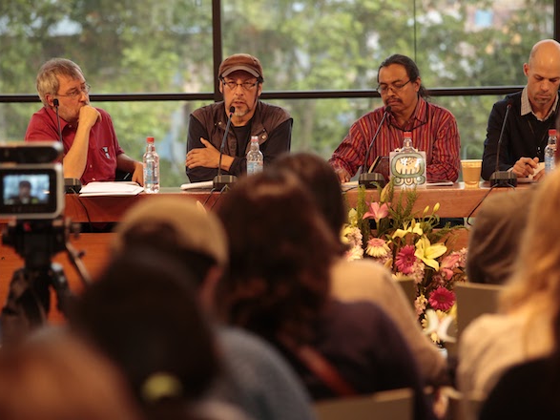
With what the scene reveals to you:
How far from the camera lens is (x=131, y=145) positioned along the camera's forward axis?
10.5 meters

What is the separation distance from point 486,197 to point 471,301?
2740 millimetres

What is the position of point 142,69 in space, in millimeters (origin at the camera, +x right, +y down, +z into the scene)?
(-890, -912, 10422)

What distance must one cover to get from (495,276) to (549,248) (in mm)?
1703

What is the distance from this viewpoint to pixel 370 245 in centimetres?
616

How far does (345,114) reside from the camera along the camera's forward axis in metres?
10.4

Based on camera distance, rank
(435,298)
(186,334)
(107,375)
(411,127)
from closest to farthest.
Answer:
(107,375) < (186,334) < (435,298) < (411,127)

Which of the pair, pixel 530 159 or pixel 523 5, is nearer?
pixel 530 159

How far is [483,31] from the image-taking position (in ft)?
33.8

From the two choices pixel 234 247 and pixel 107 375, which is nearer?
pixel 107 375

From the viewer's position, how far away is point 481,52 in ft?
33.7

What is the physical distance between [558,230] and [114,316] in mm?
1271

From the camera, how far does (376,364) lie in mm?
2891

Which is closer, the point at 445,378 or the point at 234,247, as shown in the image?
the point at 234,247

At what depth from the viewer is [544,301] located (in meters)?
2.72

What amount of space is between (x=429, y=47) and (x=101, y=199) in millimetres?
4091

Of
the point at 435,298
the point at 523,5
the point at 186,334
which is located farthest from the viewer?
the point at 523,5

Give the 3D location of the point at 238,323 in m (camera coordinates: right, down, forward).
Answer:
(-0.07, 0.19, 2.75)

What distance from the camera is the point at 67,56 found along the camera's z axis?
10415 millimetres

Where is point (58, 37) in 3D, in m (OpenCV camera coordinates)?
(-1.43, -1.12, 10.43)

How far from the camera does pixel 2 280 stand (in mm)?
6599

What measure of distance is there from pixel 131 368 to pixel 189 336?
0.07m

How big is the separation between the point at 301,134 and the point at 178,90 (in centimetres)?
86
